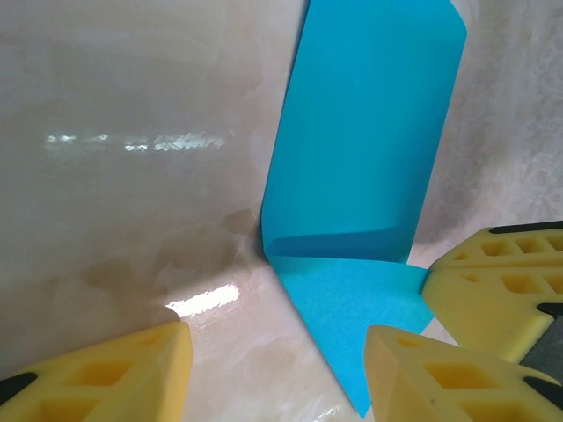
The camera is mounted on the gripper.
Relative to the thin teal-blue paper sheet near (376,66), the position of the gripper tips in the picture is lower.
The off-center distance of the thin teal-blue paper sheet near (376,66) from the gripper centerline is 0.034 m right.
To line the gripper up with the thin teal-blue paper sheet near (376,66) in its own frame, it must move 0.065 m up.
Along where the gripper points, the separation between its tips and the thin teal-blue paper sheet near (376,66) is 0.064 m.
